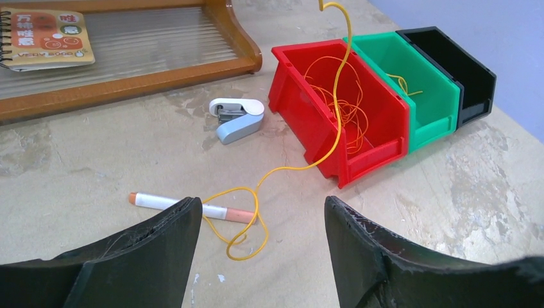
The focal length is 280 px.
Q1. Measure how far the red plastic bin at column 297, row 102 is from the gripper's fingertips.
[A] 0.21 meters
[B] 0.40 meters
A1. A

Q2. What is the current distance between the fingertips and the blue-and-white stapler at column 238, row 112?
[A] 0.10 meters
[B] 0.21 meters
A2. B

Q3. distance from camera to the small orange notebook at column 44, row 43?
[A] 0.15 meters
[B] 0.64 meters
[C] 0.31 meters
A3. C

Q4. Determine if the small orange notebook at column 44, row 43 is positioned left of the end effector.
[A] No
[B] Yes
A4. B

